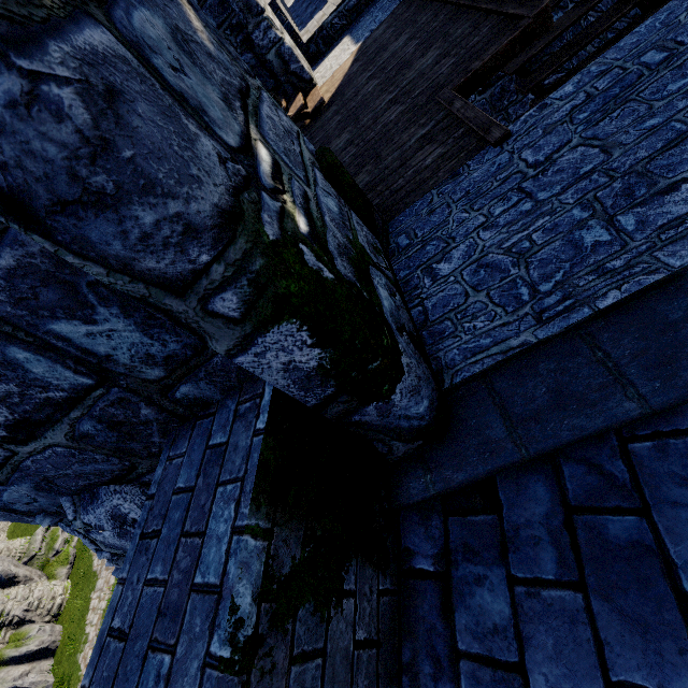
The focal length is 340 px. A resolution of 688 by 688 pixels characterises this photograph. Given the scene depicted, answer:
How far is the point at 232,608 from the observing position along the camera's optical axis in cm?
117

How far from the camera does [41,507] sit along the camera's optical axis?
2543mm

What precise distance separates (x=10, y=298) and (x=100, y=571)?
2306cm

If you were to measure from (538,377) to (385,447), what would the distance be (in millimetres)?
937

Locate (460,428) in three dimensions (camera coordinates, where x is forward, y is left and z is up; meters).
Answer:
(1.98, -0.67, -0.49)

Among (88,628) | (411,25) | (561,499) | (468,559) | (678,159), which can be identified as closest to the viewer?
(561,499)

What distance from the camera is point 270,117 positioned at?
217cm

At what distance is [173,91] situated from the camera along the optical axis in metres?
1.20

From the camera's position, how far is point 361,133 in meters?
4.81

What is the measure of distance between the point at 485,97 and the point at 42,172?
9.90 m

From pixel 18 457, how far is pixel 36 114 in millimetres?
2117

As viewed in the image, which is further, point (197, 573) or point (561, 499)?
point (561, 499)

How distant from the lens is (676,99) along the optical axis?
2080 millimetres

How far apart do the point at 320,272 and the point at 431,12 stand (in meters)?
6.34

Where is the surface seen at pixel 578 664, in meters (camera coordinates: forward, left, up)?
(1.31, -0.90, -1.22)

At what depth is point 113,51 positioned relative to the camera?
101cm

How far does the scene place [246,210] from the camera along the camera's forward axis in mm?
1175

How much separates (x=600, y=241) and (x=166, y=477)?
274 centimetres

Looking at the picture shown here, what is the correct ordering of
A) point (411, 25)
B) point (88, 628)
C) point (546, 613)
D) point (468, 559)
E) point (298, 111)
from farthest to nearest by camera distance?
point (88, 628), point (298, 111), point (411, 25), point (468, 559), point (546, 613)

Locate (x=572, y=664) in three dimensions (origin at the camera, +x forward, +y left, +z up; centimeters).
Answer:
(132, -88, -123)

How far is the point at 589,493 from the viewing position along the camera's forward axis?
152cm

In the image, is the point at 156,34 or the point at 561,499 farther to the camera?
the point at 561,499

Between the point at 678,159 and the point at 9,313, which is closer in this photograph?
the point at 9,313
